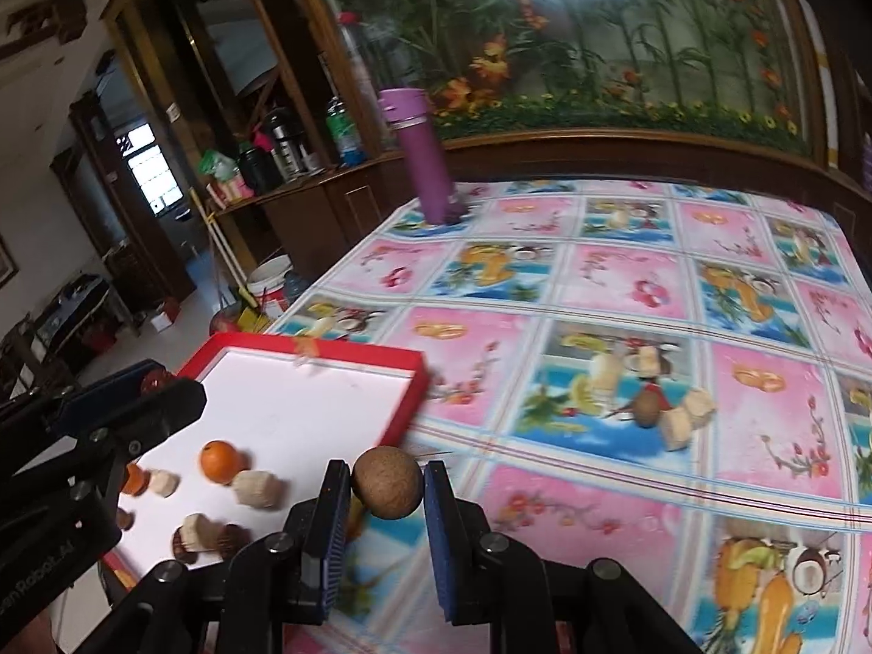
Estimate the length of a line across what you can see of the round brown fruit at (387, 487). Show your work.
Actual size ~ 2.4 cm
Edges: (387, 446), (387, 520)
Size in the image = 520 - 446 = 74 px
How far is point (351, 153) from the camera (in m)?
1.327
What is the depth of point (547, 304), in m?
0.315
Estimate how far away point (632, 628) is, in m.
0.047
